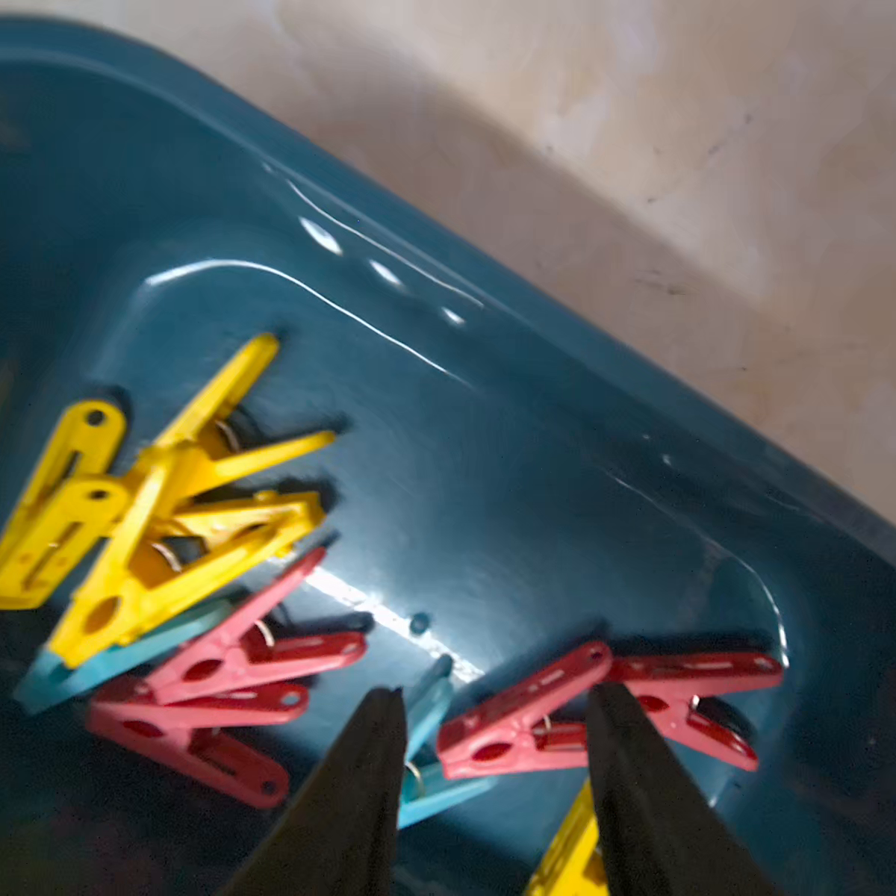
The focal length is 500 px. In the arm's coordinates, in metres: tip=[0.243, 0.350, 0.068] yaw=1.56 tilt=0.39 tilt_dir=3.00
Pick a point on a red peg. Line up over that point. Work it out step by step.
Red peg: at (512, 729)
Where the gripper would land: (481, 610)
Offset right in the picture ≈ 0.008 m
Offset up in the picture ≈ -0.028 m
Picture right, in the arm's axes = (cos(yaw), sin(yaw)) = (cos(1.56), sin(1.56)) = (0.011, 1.000)
Picture up, in the arm's axes = (-sin(yaw), cos(yaw)) = (-1.000, 0.011)
Move = offset right × picture right + offset up × picture up = 0.008 × (0.011, 1.000) + (-0.028) × (-1.000, 0.011) = (0.028, 0.008) m
New position = tip + move = (0.243, 0.350) + (0.028, 0.008) = (0.271, 0.358) m
Distance to move = √(0.028² + 0.008²) = 0.029 m
Lined up to begin with (within 0.02 m)? 0.029 ≥ 0.02, so no
